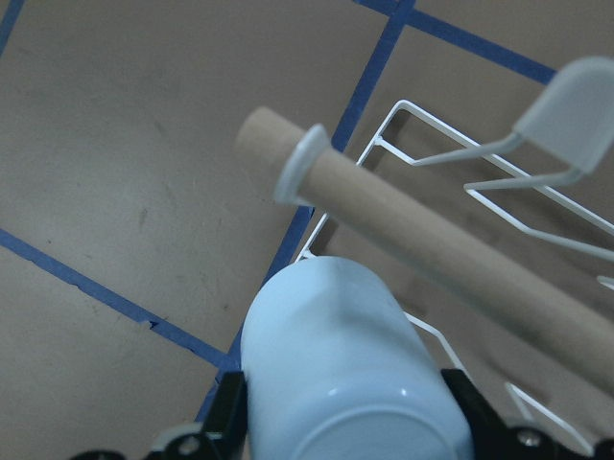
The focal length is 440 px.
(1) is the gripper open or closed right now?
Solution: it's partly open, with its jaws on either side of a pale blue rounded object.
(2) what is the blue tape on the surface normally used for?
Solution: marking or masking areas
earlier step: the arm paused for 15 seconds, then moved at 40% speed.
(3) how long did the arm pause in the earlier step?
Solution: it paused for 15 seconds.
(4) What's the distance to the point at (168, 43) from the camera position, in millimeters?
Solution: approximately 283 mm
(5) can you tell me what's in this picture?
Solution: a gripper is at a pale blue rounded object, next to a white wire rack with a brown cardboard-looking tube across it, above a grey-brown surface marked with blue tape.
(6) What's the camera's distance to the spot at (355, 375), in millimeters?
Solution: approximately 118 mm
